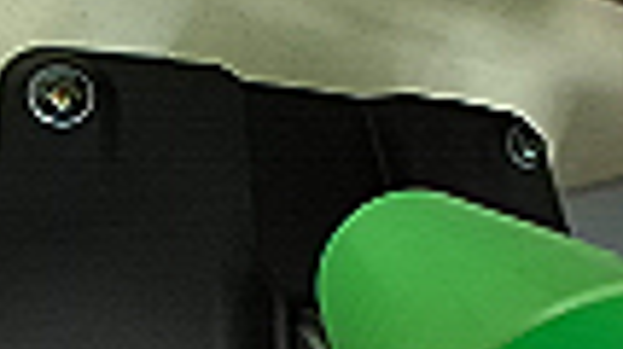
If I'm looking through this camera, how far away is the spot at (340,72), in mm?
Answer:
Roughly 952 millimeters.
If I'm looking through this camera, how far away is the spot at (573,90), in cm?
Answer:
124.3 centimeters or so.
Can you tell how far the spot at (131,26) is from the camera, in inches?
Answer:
Approximately 30.8 inches.
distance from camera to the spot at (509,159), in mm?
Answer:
Roughly 667 millimeters from the viewpoint.
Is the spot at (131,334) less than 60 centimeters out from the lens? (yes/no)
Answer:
yes
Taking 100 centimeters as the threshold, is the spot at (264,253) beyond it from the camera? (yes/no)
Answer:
no
